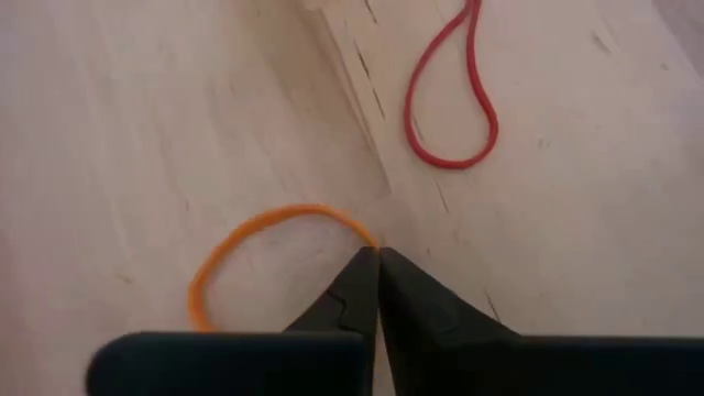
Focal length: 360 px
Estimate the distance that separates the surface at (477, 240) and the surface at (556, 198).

0.028m

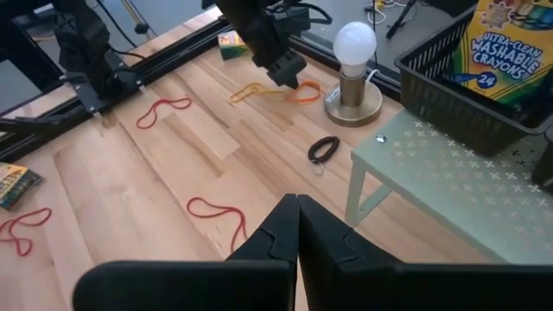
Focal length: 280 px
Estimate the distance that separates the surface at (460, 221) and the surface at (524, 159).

0.081m

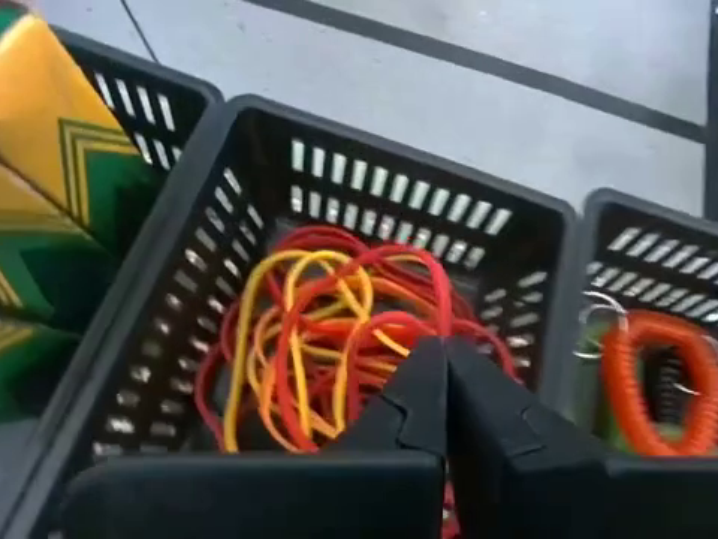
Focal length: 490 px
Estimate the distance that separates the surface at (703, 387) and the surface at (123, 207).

0.202m

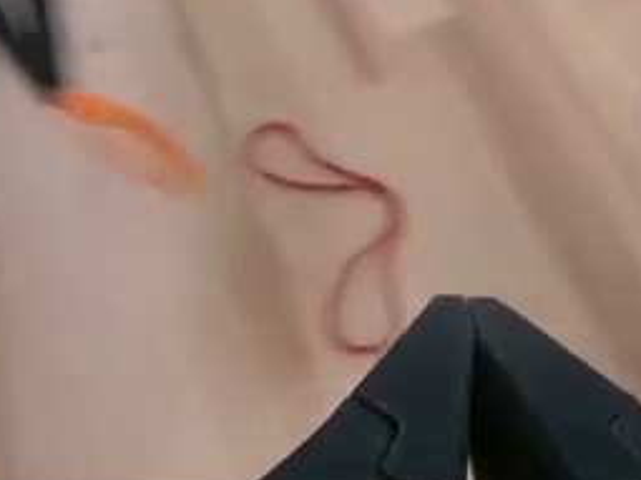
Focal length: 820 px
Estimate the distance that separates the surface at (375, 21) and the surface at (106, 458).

0.256m

